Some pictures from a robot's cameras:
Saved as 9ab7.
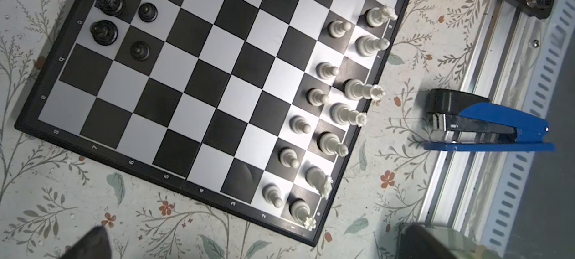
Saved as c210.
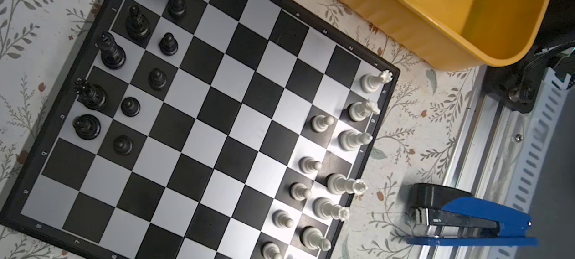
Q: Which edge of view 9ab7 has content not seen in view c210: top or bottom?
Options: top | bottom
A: bottom
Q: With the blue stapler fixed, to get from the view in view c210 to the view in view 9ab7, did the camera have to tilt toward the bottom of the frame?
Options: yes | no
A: yes
